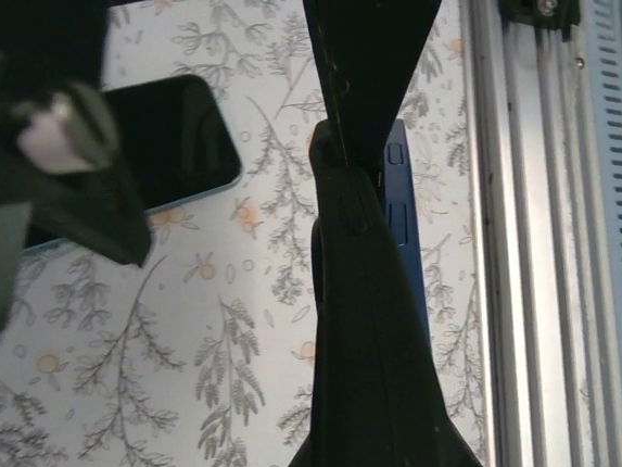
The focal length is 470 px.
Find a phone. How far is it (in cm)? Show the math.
Pixel: (180, 156)
Opposite edges: (157, 80), (194, 197)
Size in pixels = √((194 - 157)² + (197 - 80)²) = 123 px
Physical size ≈ 7.1 cm
Distance from the camera = focal length × physical size / size in pixels = 470 × 7.1 / 123 = 27.1 cm
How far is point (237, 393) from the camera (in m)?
0.261
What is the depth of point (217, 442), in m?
0.254
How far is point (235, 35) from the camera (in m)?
0.293
